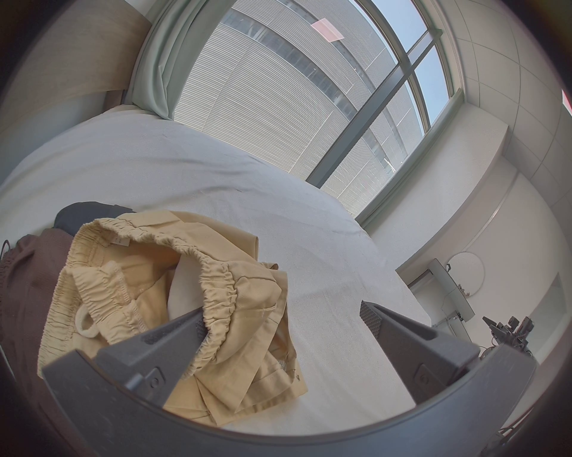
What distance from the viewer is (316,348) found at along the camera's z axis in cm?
23.7

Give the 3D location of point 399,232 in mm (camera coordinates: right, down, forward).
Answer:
(1472, 54, 1725)

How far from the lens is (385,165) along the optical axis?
1.593 meters

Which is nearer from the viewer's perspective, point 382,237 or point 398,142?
point 398,142

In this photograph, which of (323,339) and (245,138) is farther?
(245,138)

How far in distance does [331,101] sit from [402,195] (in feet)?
4.948

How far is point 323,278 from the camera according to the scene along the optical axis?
411mm

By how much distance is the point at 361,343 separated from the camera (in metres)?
0.302

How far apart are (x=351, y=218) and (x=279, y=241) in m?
1.124

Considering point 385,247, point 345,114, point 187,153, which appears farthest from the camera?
point 385,247

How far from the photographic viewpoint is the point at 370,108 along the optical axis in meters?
1.056

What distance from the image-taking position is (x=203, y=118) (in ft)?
2.709

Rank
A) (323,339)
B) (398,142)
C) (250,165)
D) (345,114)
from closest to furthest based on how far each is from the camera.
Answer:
(323,339), (250,165), (345,114), (398,142)

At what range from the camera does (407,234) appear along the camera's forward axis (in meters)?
1.642

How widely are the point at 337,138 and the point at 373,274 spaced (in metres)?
1.237

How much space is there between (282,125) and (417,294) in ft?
9.439

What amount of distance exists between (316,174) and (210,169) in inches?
45.73

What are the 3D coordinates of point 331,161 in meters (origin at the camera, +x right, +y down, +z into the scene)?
(0.425, -0.628, 1.339)

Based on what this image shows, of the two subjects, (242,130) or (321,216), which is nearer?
(321,216)

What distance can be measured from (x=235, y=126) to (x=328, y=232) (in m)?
0.959

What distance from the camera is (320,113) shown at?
1061 millimetres

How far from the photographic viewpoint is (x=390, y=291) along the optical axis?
641 millimetres

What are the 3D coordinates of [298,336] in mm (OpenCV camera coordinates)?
(23, 192, 239)
